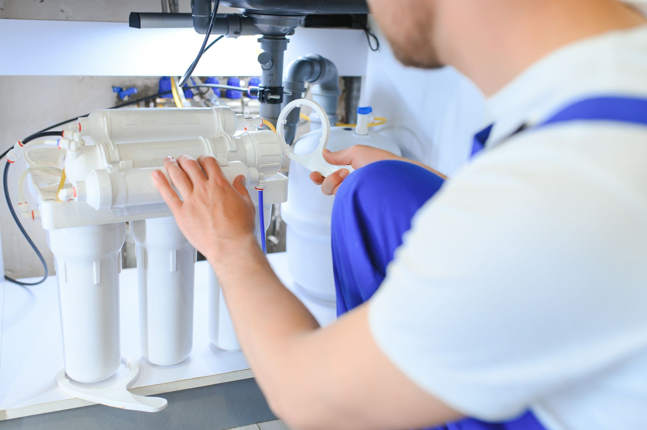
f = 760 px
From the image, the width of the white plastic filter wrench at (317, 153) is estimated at 7.3cm.
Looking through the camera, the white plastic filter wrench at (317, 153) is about 110.3cm away.
